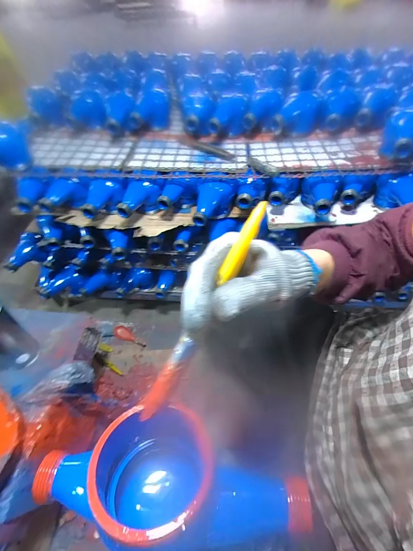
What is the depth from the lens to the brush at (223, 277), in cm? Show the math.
Edge pixels: (266, 203), (144, 419)
Actual span across the line of sight ≈ 17.7 cm
Span in the image = √((266 - 144)² + (419 - 203)²) = 248 px
Focal length ≈ 270 px
Depth = focal length × actual span / span in the image = 270 × 17.7 / 248 = 19.3 cm
